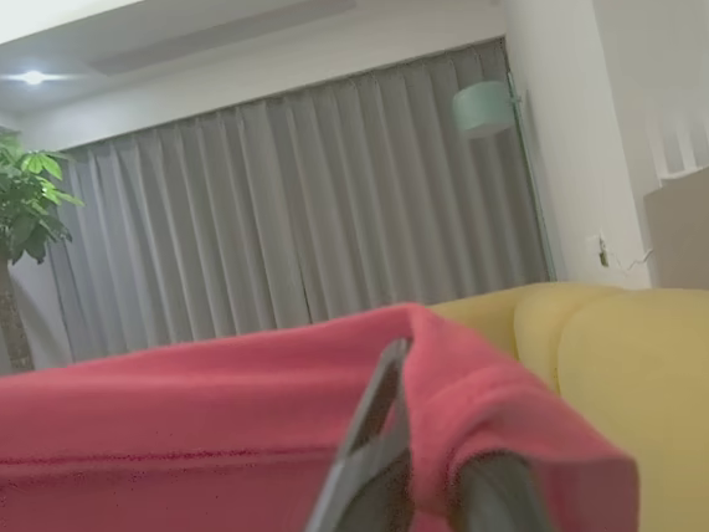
distance camera the surface at (414,143) about 3.62 m
Any idea how far the surface at (19,252) is from the surface at (693,138)? about 3.10 m
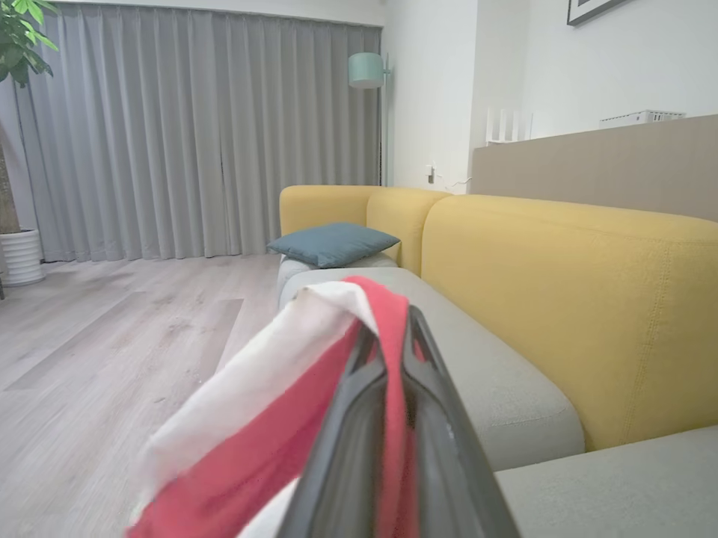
distance camera the yellow backrest at (587,299) about 0.66 m
Any idea how far the blue cushion at (333,242) is from the yellow backrest at (587,299)? about 1.20 m
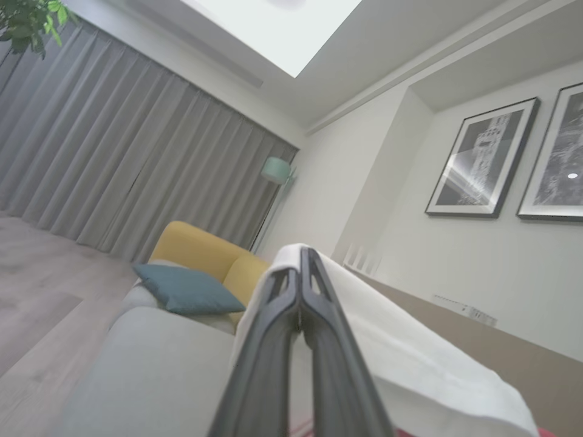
distance camera the surface at (509,80) about 1.54 m
Any idea how far the surface at (509,80) is from the teal pillow at (187,290)? about 2.00 m
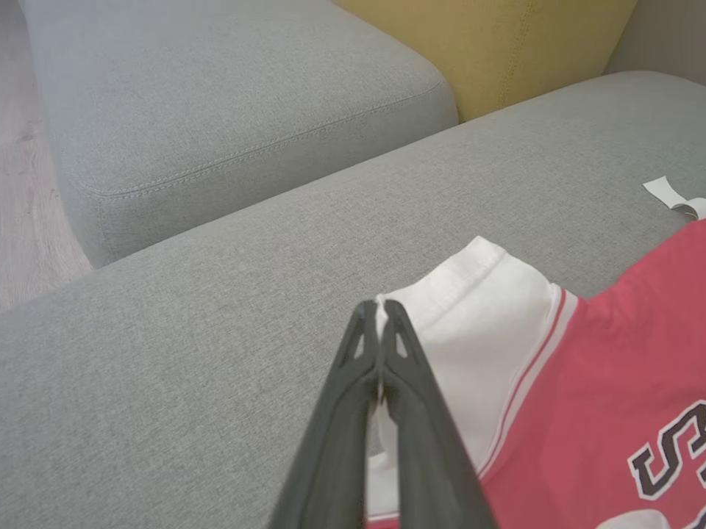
distance camera the surface at (304,472) about 0.06 m
Any idea how far the surface at (625,486) is from the yellow cushion at (496,44)? about 0.57 m
